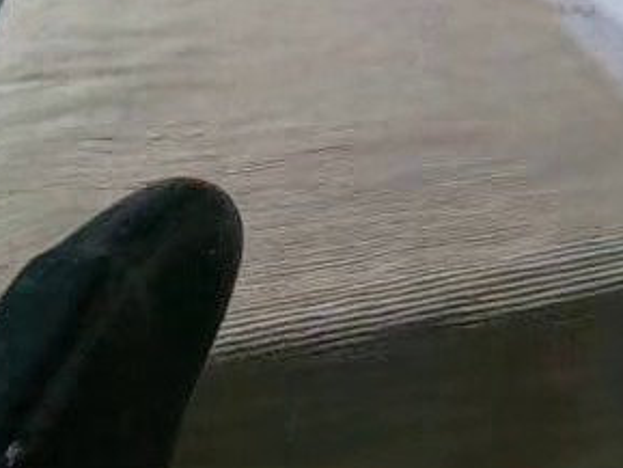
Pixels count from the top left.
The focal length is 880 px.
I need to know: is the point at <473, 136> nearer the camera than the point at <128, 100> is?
Yep.
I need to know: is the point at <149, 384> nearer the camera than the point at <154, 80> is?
Yep.
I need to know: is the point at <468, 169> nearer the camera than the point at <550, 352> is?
Nope.
